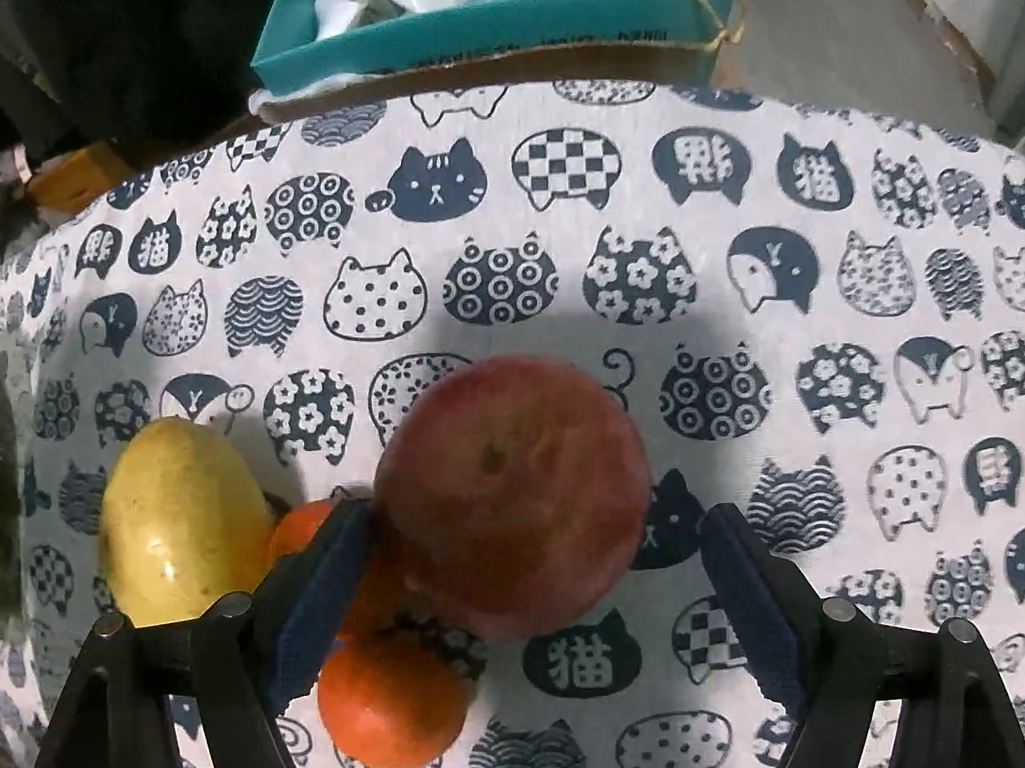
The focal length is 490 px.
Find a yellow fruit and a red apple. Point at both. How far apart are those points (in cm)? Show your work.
Yellow fruit: pixel (184, 524), depth ≈ 10.0 cm
Red apple: pixel (510, 489), depth ≈ 10.1 cm
Difference in the image plane ≈ 9.0 cm
Depth difference = 10.1 - 10.0 = 0.1 cm
Straight-line distance = √(difference in the image plane² + depth difference²) = √(9.0² + 0.1²) = 9.0 cm
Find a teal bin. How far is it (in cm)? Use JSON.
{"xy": [288, 60], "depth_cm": 24.9}
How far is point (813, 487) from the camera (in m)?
0.151
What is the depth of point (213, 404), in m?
0.167
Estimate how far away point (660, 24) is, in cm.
26.1
